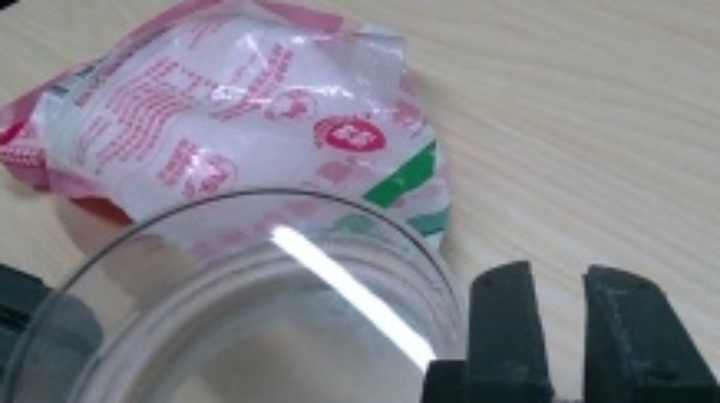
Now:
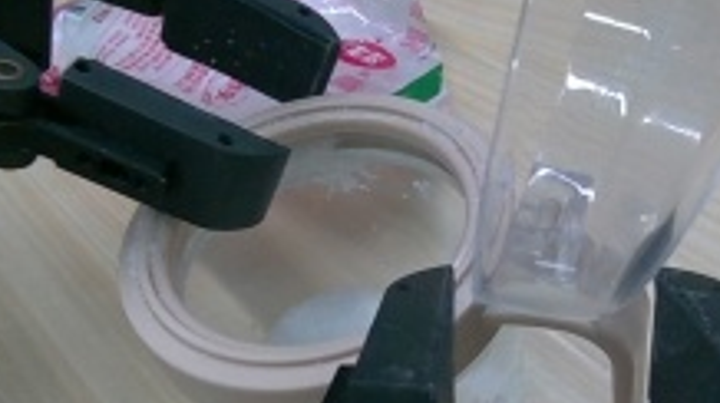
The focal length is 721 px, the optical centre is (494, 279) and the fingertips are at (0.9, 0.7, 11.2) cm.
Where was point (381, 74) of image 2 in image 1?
[370, 158]
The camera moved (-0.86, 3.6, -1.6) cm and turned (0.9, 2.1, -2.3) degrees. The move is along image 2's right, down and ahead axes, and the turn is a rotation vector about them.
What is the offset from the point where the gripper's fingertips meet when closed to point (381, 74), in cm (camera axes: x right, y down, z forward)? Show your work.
Same point in image 1: (370, 158)
Lens distortion: small
With the camera's turn undone = (370, 158) rotated by (-0.9, -2.1, 2.3) degrees = (348, 163)
Disparity in y = 163 - 74 = 89 px
Pixels from centre = 163 - 279 = -116 px
Depth = (focal length × move down - pixels from centre × move ahead) / disparity = (721 × 3.6 - (-116) × (-1.6)) / 89 = (2595.6 - 185.6) / 89 = 2410 / 89 = 27.1 cm
Right of the camera = (x - centre x) × depth / focal length = (381 - 494) × 27.1 / 721 = -4.2 cm
Down from the camera = (y - centre y) × depth / focal length = (74 - 279) × 27.1 / 721 = -7.7 cm
From the fingertips = (right, down, depth) - fingertips = (-4.2, -7.7, 27.1) - (0.9, 0.7, 11.2) = (-5.1, -8.4, 15.9) cm
Between the fingers? no
